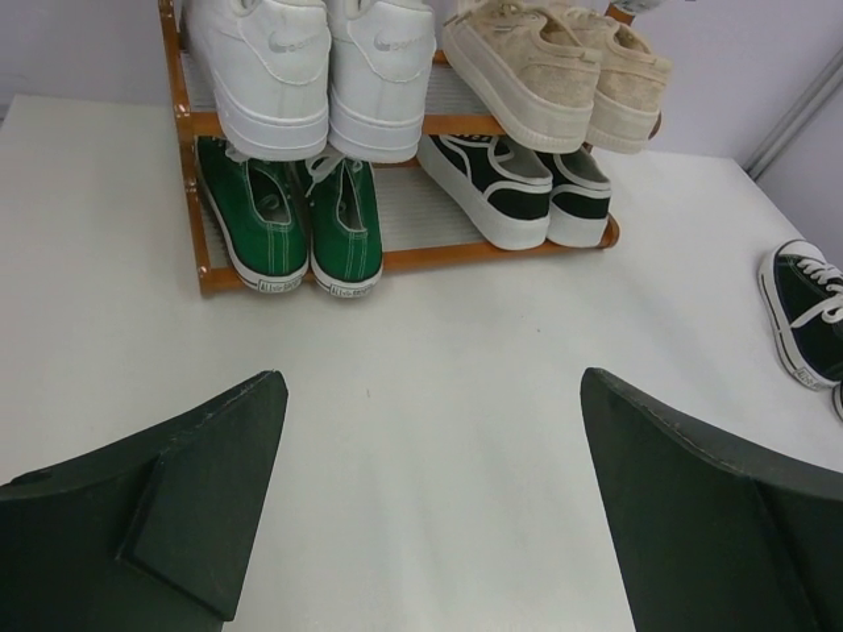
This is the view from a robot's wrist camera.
If the beige shoe at pixel (516, 53) were pushed sideways until it fit snugly against the green shoe at pixel (246, 191), which way would it travel in the photo, right or left?
=> left
For someone behind the camera facing the same way, is the green shoe at pixel (246, 191) on their right-hand side?
=> no
Which of the black canvas shoe at pixel (800, 286) or the beige shoe at pixel (516, 53) has the larger y coordinate if y increases upward in the image?
=> the beige shoe
